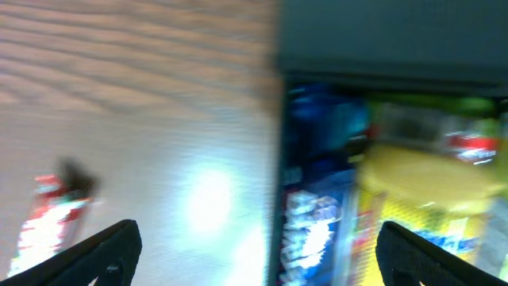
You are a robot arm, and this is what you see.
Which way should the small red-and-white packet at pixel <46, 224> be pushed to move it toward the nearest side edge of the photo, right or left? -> left
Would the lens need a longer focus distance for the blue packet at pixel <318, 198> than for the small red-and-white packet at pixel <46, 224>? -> no
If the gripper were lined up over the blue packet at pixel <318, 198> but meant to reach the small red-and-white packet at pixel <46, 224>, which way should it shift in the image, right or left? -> left
